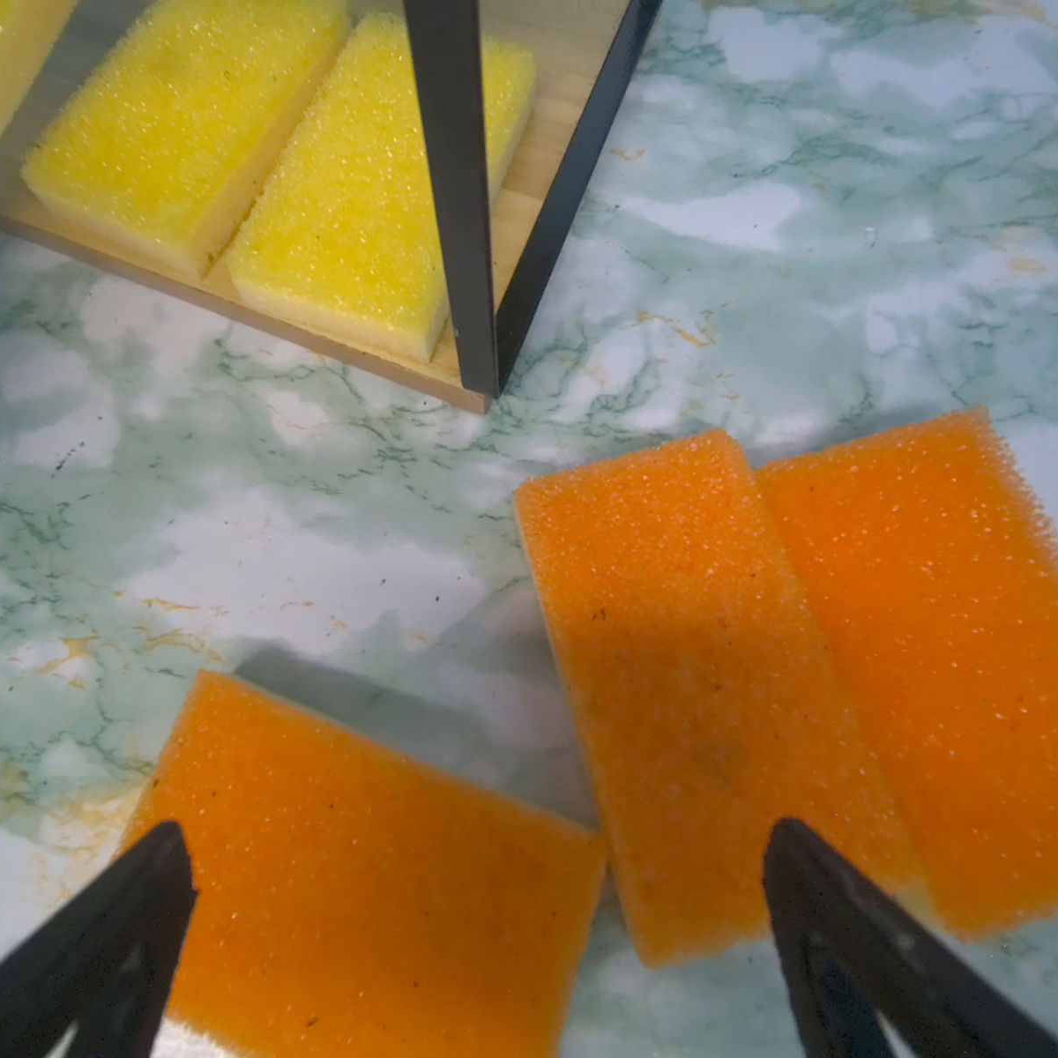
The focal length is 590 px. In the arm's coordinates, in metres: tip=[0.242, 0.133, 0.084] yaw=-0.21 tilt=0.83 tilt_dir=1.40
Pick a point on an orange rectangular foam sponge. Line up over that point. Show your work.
Orange rectangular foam sponge: pixel (396, 897)
Spot straight below the gripper: (479, 816)
Error right in the image ≈ -0.021 m
Error up in the image ≈ -0.017 m
Image right, in the arm's axes = (cos(yaw), sin(yaw)) = (cos(-0.21), sin(-0.21)) = (0.978, -0.208)
Image up, in the arm's axes = (-sin(yaw), cos(yaw)) = (0.208, 0.978)
Move = error right · image right + error up · image up = -0.021 · (0.978, -0.208) + (-0.017) · (0.208, 0.978) = (-0.024, -0.012) m
Goal = tip + move = (0.242, 0.133) + (-0.024, -0.012) = (0.218, 0.121) m
Distance to move = √((-0.024)² + (-0.012)²) = 0.027 m
Lined up to begin with (within 0.02 m)? 0.027 ≥ 0.02, so no
